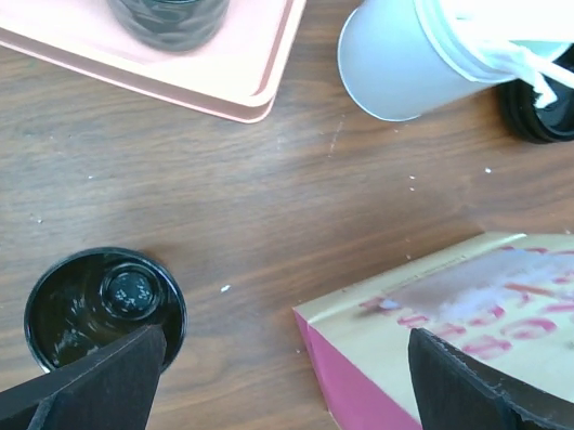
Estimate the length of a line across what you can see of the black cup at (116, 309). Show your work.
Real span ≈ 8.7 cm
Endpoints: (26, 308), (185, 310)
Apparent span = √((185 - 26)² + (310 - 308)²) = 159 px
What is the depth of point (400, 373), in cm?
20.2
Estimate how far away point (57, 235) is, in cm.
32.4
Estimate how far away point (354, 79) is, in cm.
34.7
